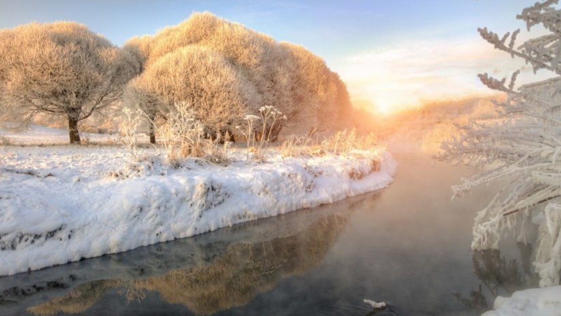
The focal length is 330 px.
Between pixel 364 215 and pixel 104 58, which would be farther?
pixel 104 58

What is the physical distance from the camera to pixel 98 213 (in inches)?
298

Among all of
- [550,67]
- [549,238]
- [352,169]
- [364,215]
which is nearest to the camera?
[550,67]

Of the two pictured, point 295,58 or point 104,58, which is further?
point 295,58

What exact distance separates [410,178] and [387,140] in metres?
23.9

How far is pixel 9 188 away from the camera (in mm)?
7620

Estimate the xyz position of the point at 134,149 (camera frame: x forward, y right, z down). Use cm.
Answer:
(1038, -450, -27)

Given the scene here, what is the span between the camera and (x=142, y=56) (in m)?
24.3

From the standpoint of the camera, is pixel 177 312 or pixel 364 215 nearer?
pixel 177 312

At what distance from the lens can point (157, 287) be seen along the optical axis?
584cm

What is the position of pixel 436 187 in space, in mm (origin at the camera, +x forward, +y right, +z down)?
(14001, 6854, 1278)

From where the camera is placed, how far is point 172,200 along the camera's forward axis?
27.8ft

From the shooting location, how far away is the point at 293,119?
89.3 feet

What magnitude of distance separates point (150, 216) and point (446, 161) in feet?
21.8

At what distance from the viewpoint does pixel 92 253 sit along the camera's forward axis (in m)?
7.10

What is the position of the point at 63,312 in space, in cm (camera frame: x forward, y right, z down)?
(510, -319, 228)

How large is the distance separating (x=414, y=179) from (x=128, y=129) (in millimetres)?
12890

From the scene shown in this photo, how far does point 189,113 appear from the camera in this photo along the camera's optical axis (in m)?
11.9

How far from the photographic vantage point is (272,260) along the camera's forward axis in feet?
22.8

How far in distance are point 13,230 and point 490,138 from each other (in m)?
8.75

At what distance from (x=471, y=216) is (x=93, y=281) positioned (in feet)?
31.8

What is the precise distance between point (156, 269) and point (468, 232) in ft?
24.0

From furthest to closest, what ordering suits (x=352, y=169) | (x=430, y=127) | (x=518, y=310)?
(x=430, y=127), (x=352, y=169), (x=518, y=310)
